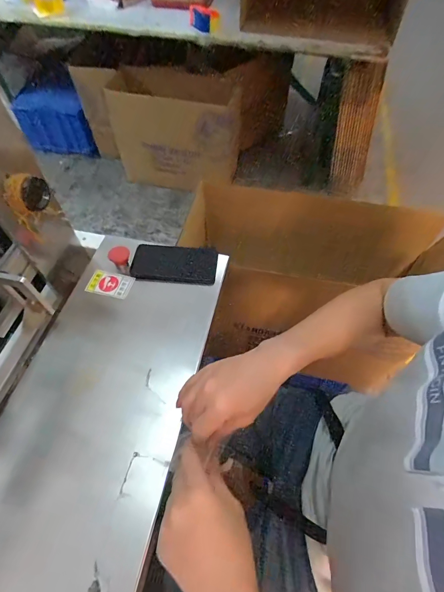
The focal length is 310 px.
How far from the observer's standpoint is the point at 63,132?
1846mm

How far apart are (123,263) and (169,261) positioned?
0.09 m

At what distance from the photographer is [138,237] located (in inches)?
68.44

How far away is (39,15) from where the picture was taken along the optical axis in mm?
1439

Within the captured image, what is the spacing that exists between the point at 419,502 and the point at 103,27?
1.94 m

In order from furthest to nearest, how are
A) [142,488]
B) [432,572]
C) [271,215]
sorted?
[271,215] → [142,488] → [432,572]

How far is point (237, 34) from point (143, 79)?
17.94 inches

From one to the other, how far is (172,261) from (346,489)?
45.0 centimetres

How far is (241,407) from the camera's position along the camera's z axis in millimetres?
342

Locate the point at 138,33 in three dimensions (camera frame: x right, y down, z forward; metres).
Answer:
(-0.374, -1.177, 1.409)

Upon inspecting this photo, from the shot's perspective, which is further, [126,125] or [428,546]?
[126,125]

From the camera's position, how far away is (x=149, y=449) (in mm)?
423

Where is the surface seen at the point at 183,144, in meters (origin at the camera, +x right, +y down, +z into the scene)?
(-0.209, -0.821, 1.703)

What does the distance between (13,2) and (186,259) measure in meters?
1.94

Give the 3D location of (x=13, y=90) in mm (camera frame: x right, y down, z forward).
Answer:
(-1190, -1172, 1794)

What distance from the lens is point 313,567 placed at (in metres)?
0.47

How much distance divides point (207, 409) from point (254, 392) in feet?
0.18

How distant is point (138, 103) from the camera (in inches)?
59.68

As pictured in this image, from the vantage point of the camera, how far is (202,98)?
143.7cm

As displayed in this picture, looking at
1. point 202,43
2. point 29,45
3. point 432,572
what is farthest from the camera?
point 29,45

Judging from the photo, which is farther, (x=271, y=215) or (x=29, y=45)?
(x=29, y=45)

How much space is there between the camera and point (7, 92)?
1801 mm

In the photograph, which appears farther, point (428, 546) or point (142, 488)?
point (142, 488)
